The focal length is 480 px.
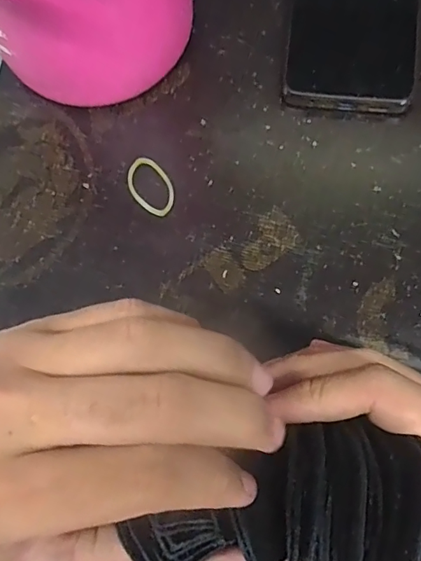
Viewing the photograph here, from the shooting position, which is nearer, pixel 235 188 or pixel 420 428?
pixel 420 428

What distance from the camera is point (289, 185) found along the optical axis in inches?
10.65

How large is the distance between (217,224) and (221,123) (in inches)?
2.47

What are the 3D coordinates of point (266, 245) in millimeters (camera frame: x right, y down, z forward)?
(31, -18, 261)

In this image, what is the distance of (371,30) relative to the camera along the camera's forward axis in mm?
284

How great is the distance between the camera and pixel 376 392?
0.15 m

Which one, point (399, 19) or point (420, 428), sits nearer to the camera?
point (420, 428)

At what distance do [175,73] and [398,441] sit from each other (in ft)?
0.79

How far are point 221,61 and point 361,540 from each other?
0.27 metres

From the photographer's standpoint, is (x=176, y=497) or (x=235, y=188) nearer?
(x=176, y=497)

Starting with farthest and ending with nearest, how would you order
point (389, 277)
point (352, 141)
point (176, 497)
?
1. point (352, 141)
2. point (389, 277)
3. point (176, 497)

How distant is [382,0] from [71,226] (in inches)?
8.73

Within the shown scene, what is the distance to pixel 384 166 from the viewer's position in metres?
0.27

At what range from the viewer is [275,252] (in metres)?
0.26

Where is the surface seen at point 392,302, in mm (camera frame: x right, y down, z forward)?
(95, 12, 245)

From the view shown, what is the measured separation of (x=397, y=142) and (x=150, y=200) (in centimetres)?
14.2

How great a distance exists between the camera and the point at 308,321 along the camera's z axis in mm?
246

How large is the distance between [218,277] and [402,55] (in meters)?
0.16

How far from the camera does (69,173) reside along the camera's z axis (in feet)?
0.94

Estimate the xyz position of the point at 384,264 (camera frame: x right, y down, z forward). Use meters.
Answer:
(0.093, -0.008, 0.252)

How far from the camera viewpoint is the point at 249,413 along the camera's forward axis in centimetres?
13.5

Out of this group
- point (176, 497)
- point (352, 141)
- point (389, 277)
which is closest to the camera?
point (176, 497)

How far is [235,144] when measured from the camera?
11.07 inches
